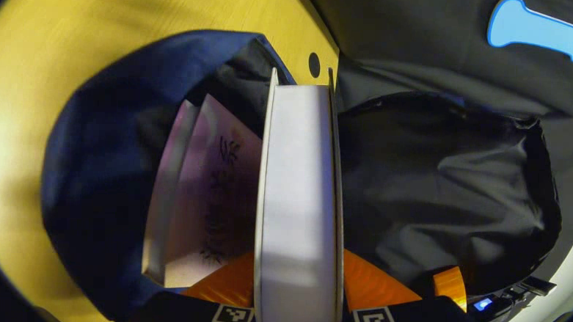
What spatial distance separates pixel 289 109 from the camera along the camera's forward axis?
129 millimetres

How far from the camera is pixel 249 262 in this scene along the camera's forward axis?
0.120 metres

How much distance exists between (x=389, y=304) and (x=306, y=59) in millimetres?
399

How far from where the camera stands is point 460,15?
0.208 metres

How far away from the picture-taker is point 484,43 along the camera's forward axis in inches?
9.66

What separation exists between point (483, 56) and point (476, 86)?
6.27 inches

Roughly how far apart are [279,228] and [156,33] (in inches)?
7.53

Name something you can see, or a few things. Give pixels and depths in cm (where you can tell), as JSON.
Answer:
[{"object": "thick book", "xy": [299, 199], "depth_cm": 10.8}, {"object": "blue schoolbag", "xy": [107, 119]}]

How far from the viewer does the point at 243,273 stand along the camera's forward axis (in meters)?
0.107

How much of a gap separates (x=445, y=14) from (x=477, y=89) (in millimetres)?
328

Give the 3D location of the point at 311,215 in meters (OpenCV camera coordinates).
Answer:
(0.011, 0.029, 0.104)

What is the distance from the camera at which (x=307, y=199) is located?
0.108 meters

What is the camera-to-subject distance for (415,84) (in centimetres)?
50.9

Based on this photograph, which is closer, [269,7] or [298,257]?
[298,257]

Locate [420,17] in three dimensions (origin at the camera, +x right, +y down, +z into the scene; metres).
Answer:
(0.213, -0.260, 0.257)

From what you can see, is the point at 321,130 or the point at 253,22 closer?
the point at 321,130

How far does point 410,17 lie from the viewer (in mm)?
267
